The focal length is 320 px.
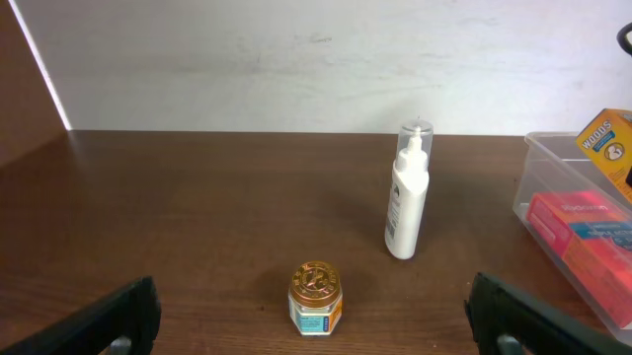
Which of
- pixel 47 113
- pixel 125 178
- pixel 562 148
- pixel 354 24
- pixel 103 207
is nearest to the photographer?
pixel 562 148

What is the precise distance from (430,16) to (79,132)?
0.712 metres

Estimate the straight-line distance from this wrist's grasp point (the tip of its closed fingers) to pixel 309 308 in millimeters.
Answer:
165

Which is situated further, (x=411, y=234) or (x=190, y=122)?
(x=190, y=122)

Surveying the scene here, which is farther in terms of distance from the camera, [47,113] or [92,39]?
[47,113]

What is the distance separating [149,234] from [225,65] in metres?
0.343

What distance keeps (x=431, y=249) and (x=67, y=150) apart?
2.112 feet

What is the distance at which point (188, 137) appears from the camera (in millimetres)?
625

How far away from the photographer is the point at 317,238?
37.2cm

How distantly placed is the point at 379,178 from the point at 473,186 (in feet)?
0.443

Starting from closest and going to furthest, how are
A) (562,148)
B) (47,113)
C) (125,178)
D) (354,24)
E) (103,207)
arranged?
1. (562,148)
2. (103,207)
3. (125,178)
4. (354,24)
5. (47,113)

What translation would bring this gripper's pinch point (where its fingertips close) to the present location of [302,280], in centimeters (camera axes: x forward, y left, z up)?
(16.3, 1.2, -4.9)

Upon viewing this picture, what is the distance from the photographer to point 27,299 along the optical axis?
0.302 metres

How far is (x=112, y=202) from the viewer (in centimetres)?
43.9

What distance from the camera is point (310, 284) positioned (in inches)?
10.02

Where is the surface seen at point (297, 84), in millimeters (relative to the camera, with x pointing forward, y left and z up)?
(593, 39, 175)

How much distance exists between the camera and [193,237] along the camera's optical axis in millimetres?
376

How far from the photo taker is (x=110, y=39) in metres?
0.578

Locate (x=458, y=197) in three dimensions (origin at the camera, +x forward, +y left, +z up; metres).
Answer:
(0.442, -0.193, -0.027)

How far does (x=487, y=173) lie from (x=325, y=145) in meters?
0.272

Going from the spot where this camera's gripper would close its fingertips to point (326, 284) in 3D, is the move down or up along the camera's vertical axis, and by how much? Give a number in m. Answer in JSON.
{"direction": "down", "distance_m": 0.050}

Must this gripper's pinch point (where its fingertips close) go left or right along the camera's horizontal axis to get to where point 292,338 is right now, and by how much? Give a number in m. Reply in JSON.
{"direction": "left", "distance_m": 0.021}

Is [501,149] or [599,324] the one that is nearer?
[599,324]

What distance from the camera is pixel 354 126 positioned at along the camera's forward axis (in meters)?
0.629

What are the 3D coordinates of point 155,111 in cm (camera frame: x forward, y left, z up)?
(64.1, 32.9, 13.4)

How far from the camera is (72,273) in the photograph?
329 millimetres

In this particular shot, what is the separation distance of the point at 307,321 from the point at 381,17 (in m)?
0.482
